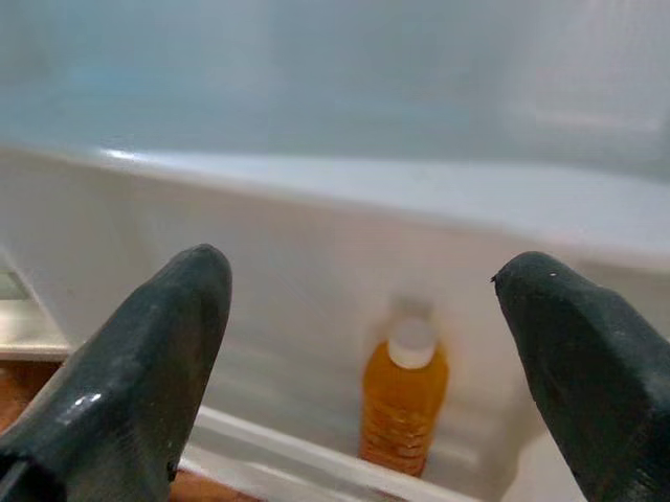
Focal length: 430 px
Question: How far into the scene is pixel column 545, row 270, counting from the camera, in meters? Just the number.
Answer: 0.085

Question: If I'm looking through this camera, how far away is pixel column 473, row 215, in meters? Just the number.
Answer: 0.141

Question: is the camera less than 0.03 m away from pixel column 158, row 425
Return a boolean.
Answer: false

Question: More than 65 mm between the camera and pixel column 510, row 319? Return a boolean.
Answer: true

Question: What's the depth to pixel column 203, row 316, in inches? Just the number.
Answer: 3.2

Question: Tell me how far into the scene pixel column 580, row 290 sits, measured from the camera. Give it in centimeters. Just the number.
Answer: 7.4

